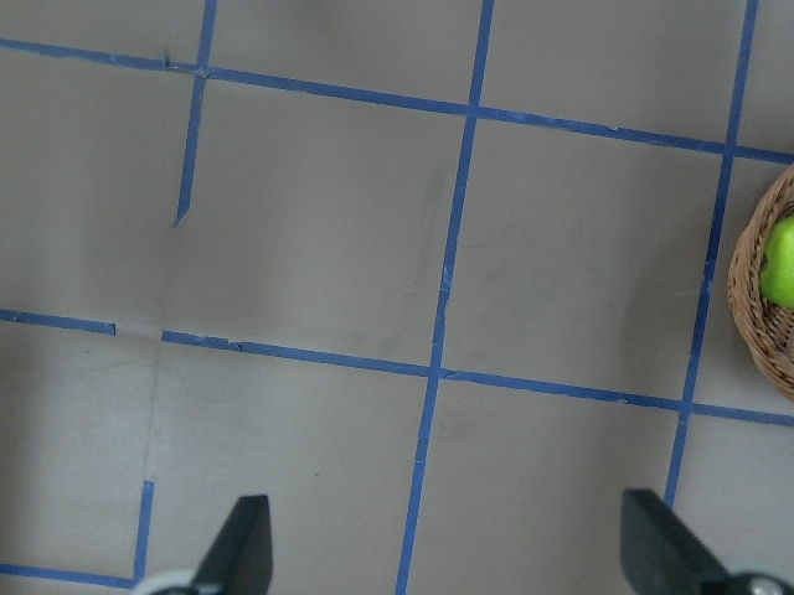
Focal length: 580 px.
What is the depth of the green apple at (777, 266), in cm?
47.3
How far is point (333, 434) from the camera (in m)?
0.532
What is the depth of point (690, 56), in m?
0.512
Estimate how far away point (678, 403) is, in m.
0.534
